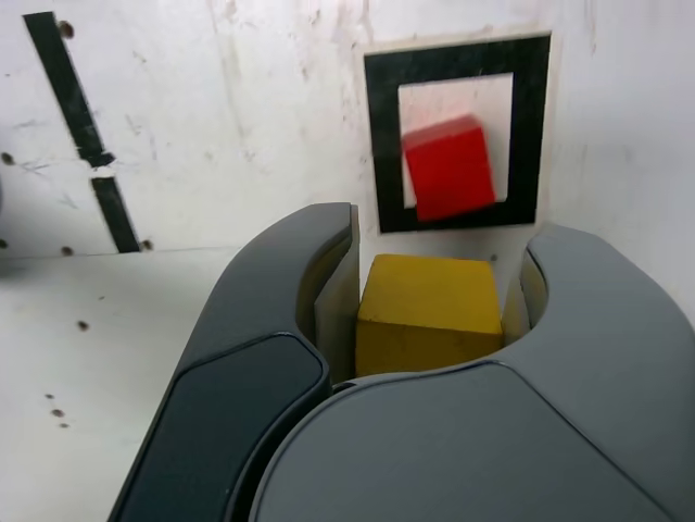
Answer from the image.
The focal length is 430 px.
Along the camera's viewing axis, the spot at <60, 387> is 37.8 centimetres out.
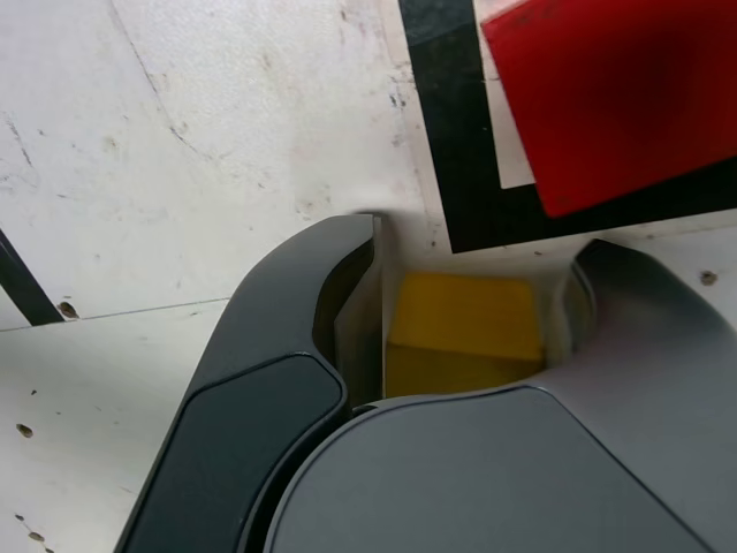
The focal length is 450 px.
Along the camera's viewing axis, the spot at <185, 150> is 14.4 centimetres out.
